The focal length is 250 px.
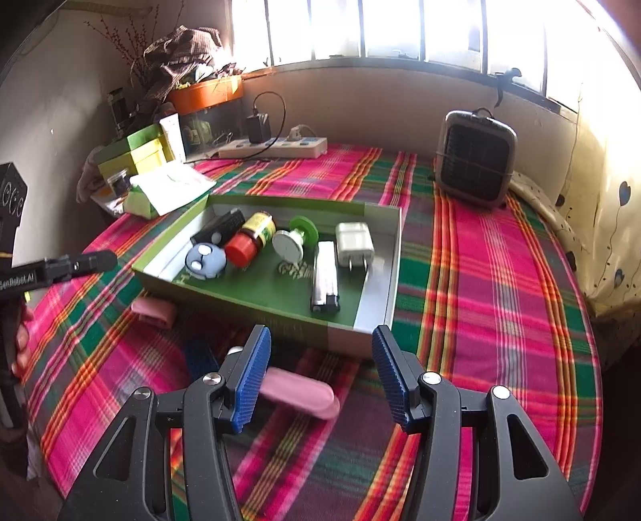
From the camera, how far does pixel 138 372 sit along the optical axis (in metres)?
0.154

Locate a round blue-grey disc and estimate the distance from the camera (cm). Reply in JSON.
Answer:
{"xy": [204, 261], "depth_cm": 21.9}

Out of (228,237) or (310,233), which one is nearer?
(310,233)

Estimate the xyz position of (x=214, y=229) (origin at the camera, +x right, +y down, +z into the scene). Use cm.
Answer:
(-11.2, -4.2, 24.6)

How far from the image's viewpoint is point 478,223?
277mm

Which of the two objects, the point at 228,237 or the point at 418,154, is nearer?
the point at 228,237

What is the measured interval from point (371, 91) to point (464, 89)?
21.4cm

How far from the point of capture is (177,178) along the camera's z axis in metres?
0.375

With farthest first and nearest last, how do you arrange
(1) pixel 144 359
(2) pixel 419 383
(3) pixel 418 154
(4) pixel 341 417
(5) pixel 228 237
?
1. (3) pixel 418 154
2. (5) pixel 228 237
3. (1) pixel 144 359
4. (4) pixel 341 417
5. (2) pixel 419 383

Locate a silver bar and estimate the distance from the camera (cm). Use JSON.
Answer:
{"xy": [325, 281], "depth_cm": 20.2}

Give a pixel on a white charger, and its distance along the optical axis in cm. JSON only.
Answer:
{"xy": [355, 245], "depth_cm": 21.7}

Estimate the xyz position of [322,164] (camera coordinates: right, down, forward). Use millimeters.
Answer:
(6, -191, 425)

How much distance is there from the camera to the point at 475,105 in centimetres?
34.9

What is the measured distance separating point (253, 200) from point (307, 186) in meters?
0.103

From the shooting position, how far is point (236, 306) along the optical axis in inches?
6.43

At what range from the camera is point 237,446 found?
0.120 metres

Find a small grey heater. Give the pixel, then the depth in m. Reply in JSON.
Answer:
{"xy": [475, 164], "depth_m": 0.271}

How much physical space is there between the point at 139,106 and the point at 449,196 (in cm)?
83.1

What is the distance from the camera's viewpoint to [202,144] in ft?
1.967

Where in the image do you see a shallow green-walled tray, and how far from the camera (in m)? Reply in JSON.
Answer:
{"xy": [361, 335], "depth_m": 0.142}

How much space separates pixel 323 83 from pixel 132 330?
0.641 metres

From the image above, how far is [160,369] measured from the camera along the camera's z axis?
0.159 m

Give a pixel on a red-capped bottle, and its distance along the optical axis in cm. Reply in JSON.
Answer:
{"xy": [250, 239], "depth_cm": 22.6}
